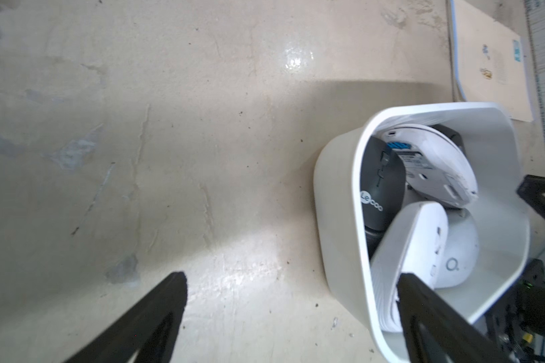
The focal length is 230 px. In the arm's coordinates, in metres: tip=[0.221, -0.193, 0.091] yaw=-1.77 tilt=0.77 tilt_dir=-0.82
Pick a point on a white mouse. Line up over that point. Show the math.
White mouse: at (460, 255)
Going straight down, the gripper lands at: (243, 245)
Offset right in the picture ≈ 0.189 m
Offset up in the picture ≈ -0.020 m
Picture right, in the arm's axes = (cos(yaw), sin(yaw)) = (cos(-1.77), sin(-1.77)) = (-0.198, -0.980)
Picture up, in the arm's axes = (-sin(yaw), cos(yaw)) = (0.980, -0.198)
Move = offset right × picture right + offset up × picture up = 0.189 × (-0.198, -0.980) + (-0.020) × (0.980, -0.198) = (-0.057, -0.181) m
New position = tip + move = (0.221, -0.193) + (-0.057, -0.181) = (0.164, -0.374) m
Distance to move = √((-0.057)² + (-0.181)²) = 0.190 m
Lined up already (within 0.02 m)? 0.190 ≥ 0.02, so no
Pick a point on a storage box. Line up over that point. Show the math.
Storage box: at (482, 123)
Going straight down, the gripper lands at: (243, 245)
Offset right in the picture ≈ 0.219 m
Offset up in the picture ≈ 0.097 m
Picture right, in the arm's axes = (cos(yaw), sin(yaw)) = (cos(-1.77), sin(-1.77)) = (-0.198, -0.980)
Picture up, in the arm's axes = (-sin(yaw), cos(yaw)) = (0.980, -0.198)
Move = offset right × picture right + offset up × picture up = 0.219 × (-0.198, -0.980) + 0.097 × (0.980, -0.198) = (0.052, -0.234) m
New position = tip + move = (0.221, -0.193) + (0.052, -0.234) = (0.273, -0.427) m
Distance to move = √(0.052² + (-0.234)²) = 0.240 m
Lined up already (within 0.02 m)? 0.240 ≥ 0.02, so no
